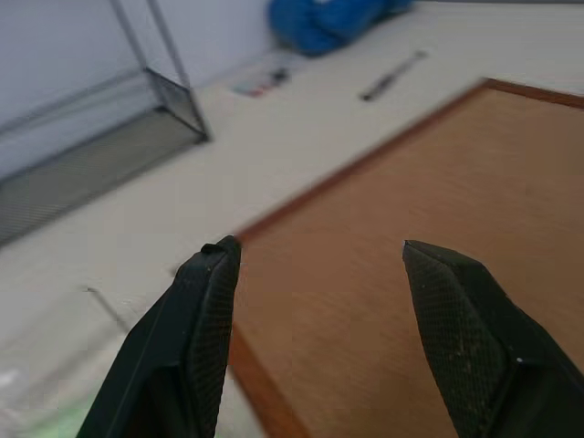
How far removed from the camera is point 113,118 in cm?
48.8

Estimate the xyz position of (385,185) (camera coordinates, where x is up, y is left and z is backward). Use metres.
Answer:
(0.030, -0.081, -0.307)

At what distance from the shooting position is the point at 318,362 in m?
0.205

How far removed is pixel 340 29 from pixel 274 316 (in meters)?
0.469

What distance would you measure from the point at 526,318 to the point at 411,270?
0.039m

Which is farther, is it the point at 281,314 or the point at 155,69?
the point at 155,69

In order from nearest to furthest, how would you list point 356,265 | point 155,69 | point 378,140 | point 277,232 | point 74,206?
point 356,265 < point 277,232 < point 378,140 < point 74,206 < point 155,69

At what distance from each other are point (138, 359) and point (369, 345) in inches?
6.62

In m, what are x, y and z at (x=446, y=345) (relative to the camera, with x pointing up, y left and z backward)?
(-0.027, -0.034, -0.077)

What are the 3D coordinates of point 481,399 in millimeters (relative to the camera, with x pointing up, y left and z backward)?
(-33, -35, -64)

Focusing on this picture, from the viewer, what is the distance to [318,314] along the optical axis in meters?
0.229

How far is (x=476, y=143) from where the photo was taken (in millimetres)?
320

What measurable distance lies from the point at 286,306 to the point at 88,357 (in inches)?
5.34

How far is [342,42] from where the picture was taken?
0.570m

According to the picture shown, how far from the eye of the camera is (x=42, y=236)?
36.5 cm

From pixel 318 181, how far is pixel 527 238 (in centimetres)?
16.9

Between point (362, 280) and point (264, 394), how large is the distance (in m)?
0.095

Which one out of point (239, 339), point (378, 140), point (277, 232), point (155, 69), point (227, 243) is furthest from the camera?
point (155, 69)

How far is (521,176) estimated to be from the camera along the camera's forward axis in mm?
276

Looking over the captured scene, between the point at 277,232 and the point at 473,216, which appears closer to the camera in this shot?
the point at 473,216

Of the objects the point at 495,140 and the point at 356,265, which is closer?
the point at 356,265

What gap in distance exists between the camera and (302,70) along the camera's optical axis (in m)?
0.537

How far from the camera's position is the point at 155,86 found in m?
0.501
